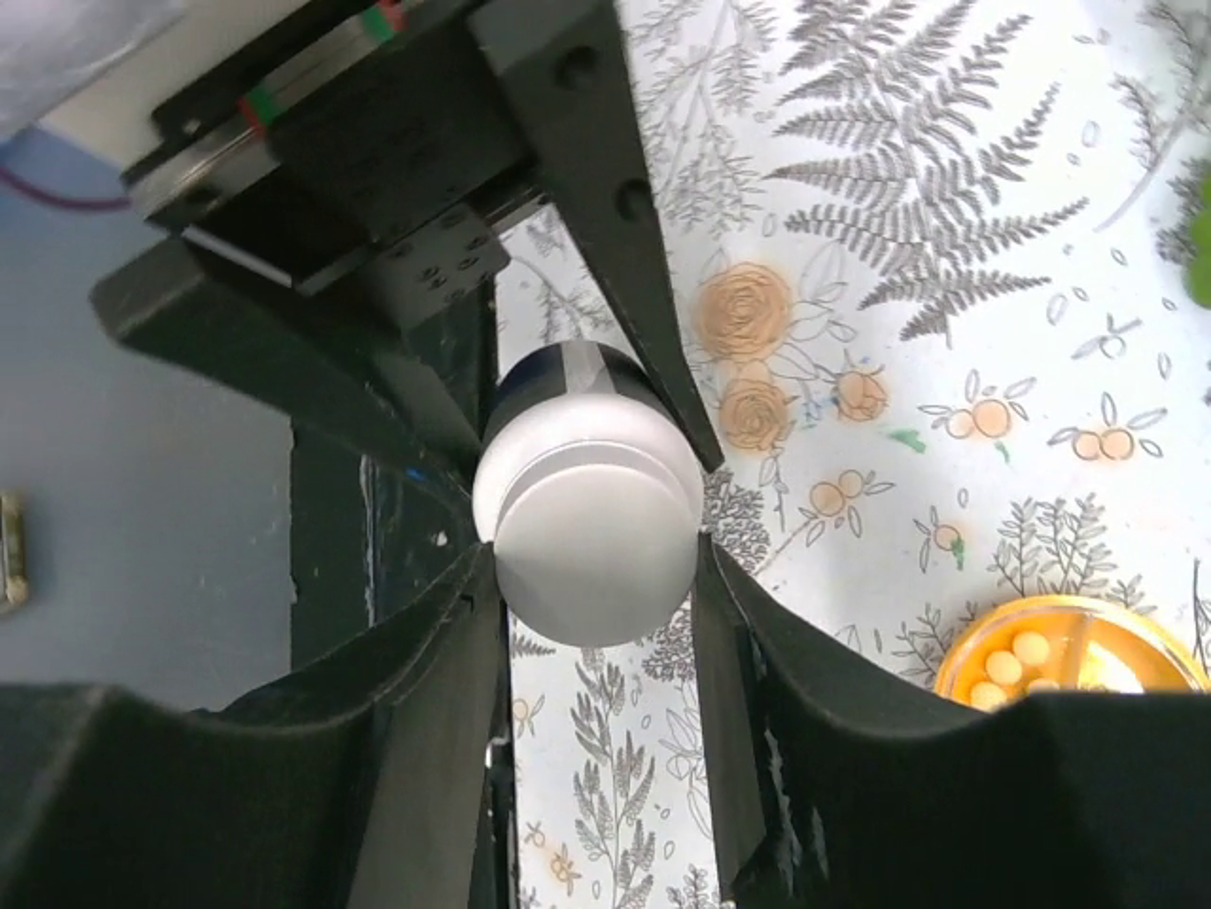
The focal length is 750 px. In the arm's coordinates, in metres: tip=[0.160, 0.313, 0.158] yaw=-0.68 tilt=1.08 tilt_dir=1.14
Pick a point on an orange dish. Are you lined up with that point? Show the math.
Orange dish: pixel (1041, 642)
Going straight down, the gripper lands at: (599, 558)
Error right in the picture ≈ 0.088 m
Error up in the picture ≈ -0.024 m
Picture right, in the arm's axes = (cos(yaw), sin(yaw)) = (cos(-0.68), sin(-0.68)) = (0.778, -0.629)
Picture up, in the arm's axes = (-sin(yaw), cos(yaw)) = (0.629, 0.778)
Move = error right × picture right + error up × picture up = 0.088 × (0.778, -0.629) + (-0.024) × (0.629, 0.778) = (0.053, -0.074) m
New position = tip + move = (0.160, 0.313) + (0.053, -0.074) = (0.213, 0.239) m
Distance to move = √(0.053² + (-0.074)²) = 0.091 m
Lined up (within 0.02 m)? 0.091 ≥ 0.02, so no
